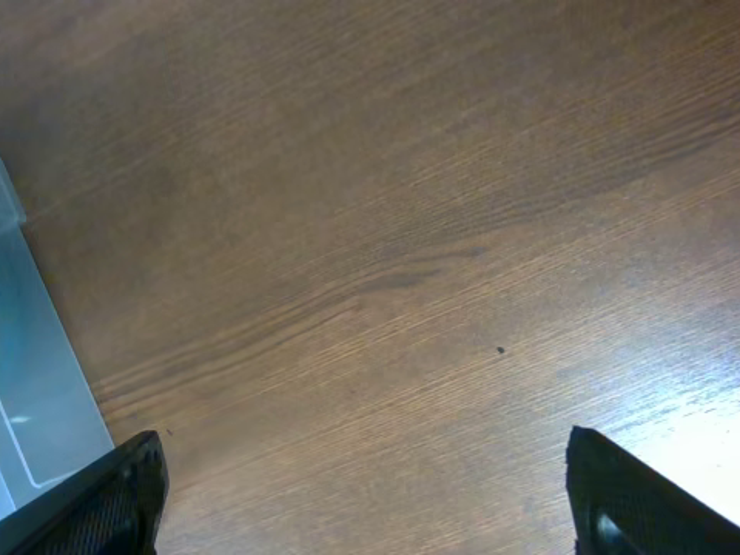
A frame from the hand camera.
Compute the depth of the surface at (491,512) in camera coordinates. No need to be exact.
36 cm.
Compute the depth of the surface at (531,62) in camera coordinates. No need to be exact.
36 cm.
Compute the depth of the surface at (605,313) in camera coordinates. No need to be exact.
35 cm.
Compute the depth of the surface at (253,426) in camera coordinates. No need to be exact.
38 cm.
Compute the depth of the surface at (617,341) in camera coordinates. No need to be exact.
35 cm.
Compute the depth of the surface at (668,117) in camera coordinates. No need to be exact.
35 cm.
